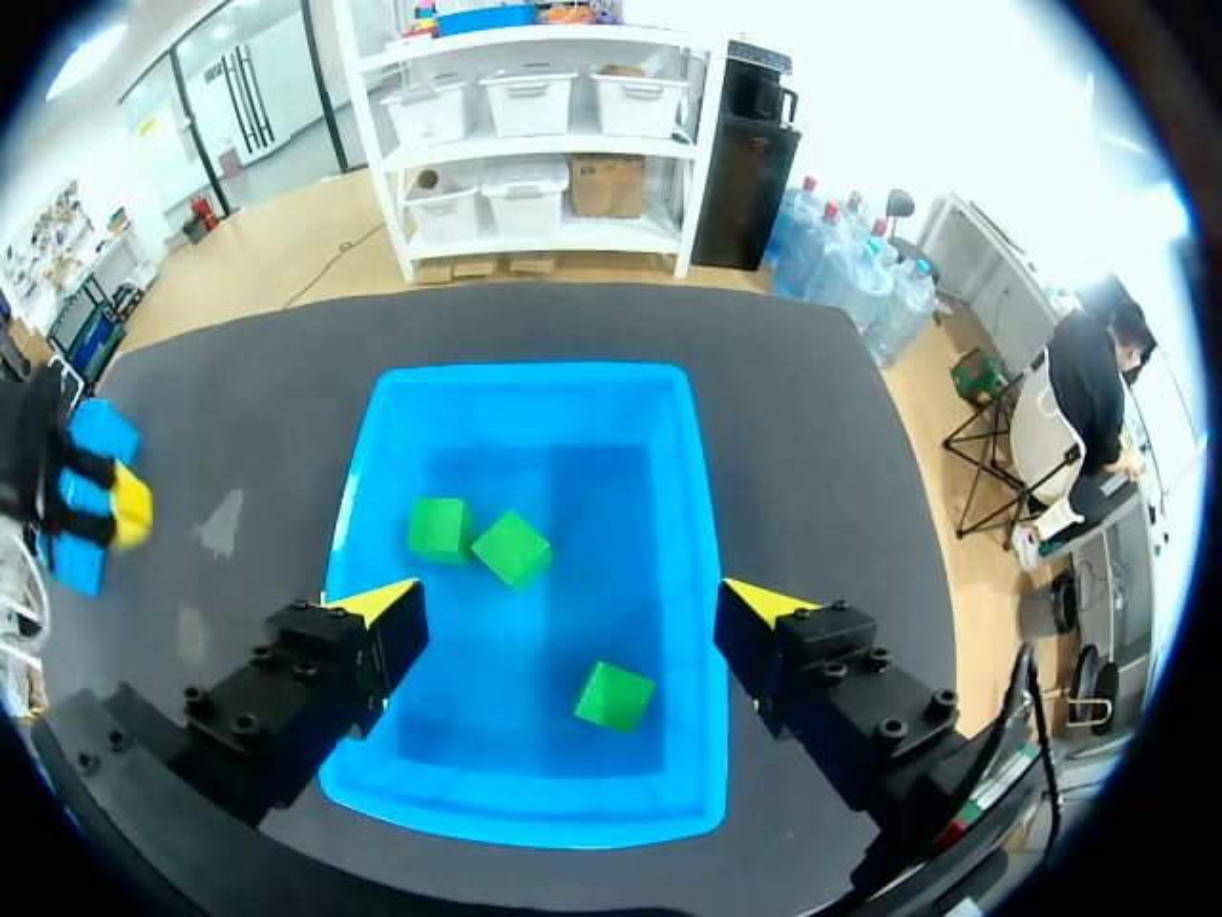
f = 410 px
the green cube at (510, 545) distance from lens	19.7 centimetres
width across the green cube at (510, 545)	3.3 centimetres
